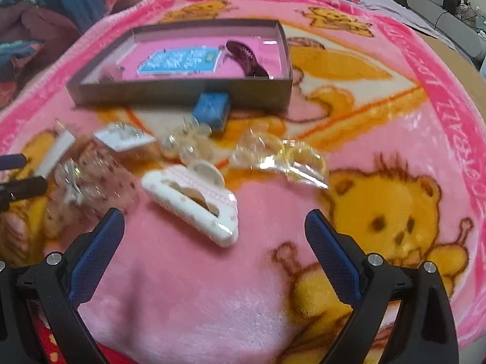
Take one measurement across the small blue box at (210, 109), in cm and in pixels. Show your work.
True size: about 3.3 cm
Opposite edges: (195, 106), (228, 114)
Size in pixels = sqrt((228 - 195)^2 + (114 - 106)^2) = 34 px
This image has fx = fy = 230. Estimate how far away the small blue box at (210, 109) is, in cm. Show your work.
Distance from the camera = focal length * true size / size in pixels = 230 * 3.3 / 34 = 22.3 cm
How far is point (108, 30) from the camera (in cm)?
53.6
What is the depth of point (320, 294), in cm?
11.8
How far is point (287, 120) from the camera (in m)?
0.23
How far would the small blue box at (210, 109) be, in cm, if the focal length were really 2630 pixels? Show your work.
Distance from the camera = focal length * true size / size in pixels = 2630 * 3.3 / 34 = 255.3 cm
